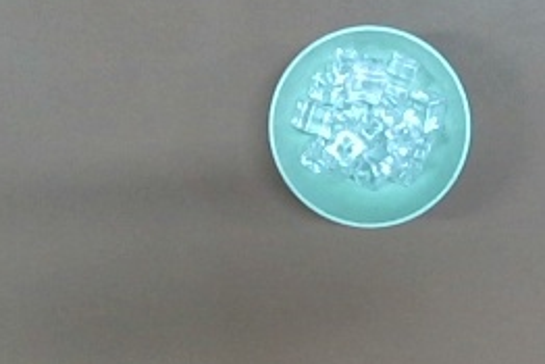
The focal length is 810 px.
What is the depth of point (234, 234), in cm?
61.5
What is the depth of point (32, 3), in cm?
59.2
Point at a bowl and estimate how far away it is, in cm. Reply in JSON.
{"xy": [333, 196], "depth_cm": 57.8}
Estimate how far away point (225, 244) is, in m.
0.618
